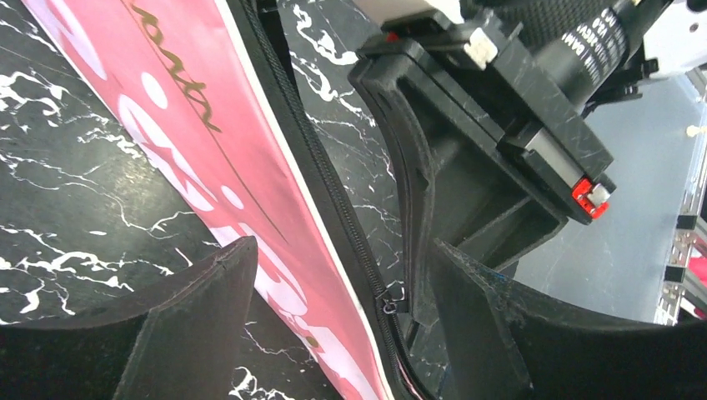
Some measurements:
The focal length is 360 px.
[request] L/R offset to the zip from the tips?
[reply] right: 0.9 inches
